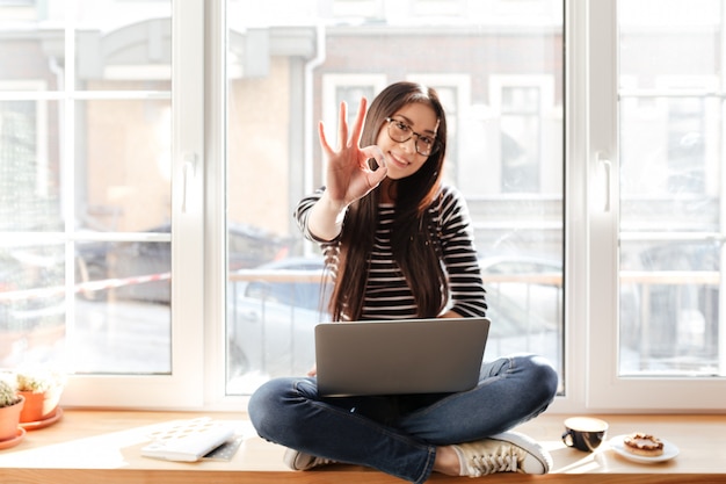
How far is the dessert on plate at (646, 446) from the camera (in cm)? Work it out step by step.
Opposite edges: (623, 441), (663, 448)
Real size: about 9.8 cm
Size in the image = sqrt((663 - 623)^2 + (448 - 441)^2) = 41 px
Focal length: about 750 px
Distance from the camera = focal length * real size / size in the image = 750 * 9.8 / 41 = 179.3 cm
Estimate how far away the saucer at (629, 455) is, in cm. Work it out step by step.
Opposite edges: (608, 445), (679, 454)
Real size: about 17.1 cm
Size in the image = sqrt((679 - 608)^2 + (454 - 445)^2) = 72 px
Distance from the camera = focal length * real size / size in the image = 750 * 17.1 / 72 = 178.1 cm
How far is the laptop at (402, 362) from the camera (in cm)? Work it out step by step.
Opposite edges: (315, 360), (484, 353)
Real size: about 37.9 cm
Size in the image = sqrt((484 - 315)^2 + (360 - 353)^2) = 169 px
Distance from the camera = focal length * real size / size in the image = 750 * 37.9 / 169 = 168.2 cm
